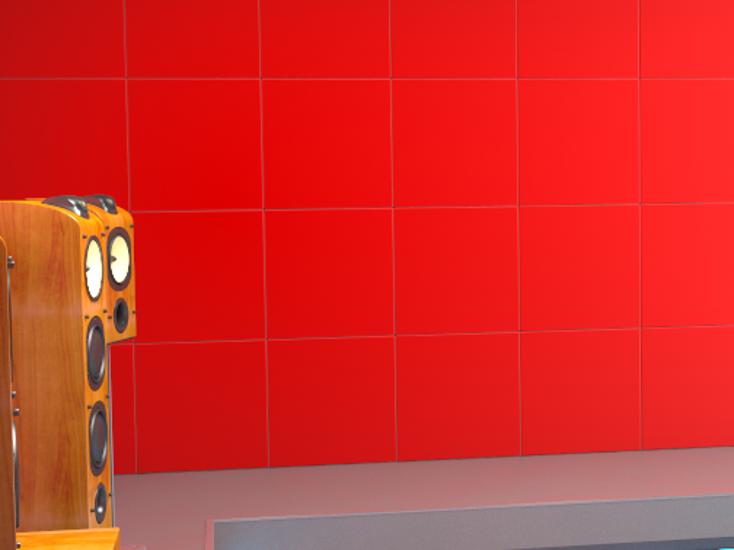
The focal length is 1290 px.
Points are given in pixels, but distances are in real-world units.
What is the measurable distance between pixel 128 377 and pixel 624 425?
6.45 feet

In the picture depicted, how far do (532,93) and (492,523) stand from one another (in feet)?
5.68

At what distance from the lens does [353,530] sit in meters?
4.27

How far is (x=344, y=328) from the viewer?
503 centimetres

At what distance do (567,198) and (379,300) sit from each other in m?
0.85

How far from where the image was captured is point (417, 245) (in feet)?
16.5

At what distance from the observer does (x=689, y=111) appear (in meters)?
5.14

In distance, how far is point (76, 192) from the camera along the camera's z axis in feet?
16.0

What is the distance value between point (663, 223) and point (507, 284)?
685mm

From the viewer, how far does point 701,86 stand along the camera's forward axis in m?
5.14

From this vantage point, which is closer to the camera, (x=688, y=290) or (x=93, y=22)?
(x=93, y=22)

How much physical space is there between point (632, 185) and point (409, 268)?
37.8 inches

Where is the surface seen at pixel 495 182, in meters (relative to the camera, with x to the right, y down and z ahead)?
(0.51, -0.36, 5.06)

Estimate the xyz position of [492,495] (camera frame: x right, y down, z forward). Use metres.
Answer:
(0.44, 0.77, 4.47)

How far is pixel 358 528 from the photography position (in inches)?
168

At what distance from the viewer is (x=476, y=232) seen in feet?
16.6

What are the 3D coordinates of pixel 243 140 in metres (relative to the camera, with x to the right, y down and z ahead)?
(-0.47, -0.51, 4.95)

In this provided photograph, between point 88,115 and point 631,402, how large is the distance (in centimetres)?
240

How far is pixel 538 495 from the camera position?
175 inches
